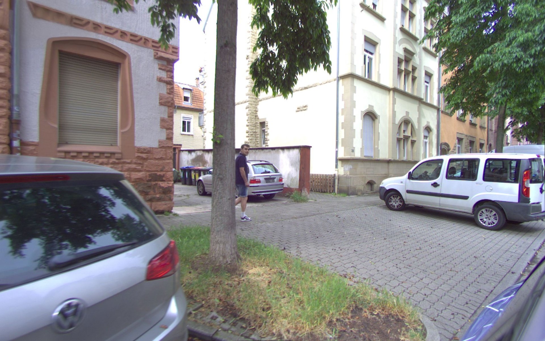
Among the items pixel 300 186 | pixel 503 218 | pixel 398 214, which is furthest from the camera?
pixel 300 186

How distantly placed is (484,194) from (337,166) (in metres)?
6.65

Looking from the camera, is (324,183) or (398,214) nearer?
(398,214)

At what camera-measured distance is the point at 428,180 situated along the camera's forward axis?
318 inches

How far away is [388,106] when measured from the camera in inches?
590

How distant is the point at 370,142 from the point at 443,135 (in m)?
9.67

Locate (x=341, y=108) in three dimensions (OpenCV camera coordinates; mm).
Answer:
(3370, -2636, 13134)

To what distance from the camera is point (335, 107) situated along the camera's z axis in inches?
527

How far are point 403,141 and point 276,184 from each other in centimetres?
939

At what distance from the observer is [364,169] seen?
13564 millimetres

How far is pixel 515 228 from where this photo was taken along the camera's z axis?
689 cm

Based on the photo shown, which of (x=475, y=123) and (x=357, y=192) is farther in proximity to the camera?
(x=475, y=123)

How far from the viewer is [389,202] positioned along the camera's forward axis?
9.01 meters

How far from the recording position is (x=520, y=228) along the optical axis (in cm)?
685

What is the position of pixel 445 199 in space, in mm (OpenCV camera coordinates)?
(4782, 851, 7632)

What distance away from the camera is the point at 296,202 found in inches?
391

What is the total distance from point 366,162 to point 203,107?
544 inches

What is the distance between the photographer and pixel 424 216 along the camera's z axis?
8.09 metres

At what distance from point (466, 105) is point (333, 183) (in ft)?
29.0

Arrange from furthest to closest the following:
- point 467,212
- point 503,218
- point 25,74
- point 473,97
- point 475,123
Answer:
point 475,123, point 473,97, point 467,212, point 503,218, point 25,74

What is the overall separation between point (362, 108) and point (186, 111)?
2556 centimetres

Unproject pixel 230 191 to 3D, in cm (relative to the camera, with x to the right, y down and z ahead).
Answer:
(-48, 29, 351)

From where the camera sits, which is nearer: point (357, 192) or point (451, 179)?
point (451, 179)
